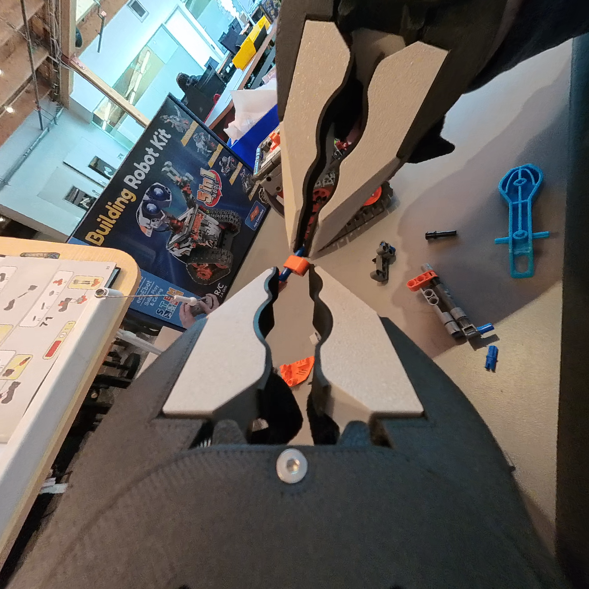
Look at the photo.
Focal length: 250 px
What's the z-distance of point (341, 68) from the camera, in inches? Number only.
4.3

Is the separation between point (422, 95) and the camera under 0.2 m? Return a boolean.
True

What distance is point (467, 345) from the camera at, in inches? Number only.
7.0

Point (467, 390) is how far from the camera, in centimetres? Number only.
16.5

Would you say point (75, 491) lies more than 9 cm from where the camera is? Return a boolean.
False

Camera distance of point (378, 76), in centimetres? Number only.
10.7

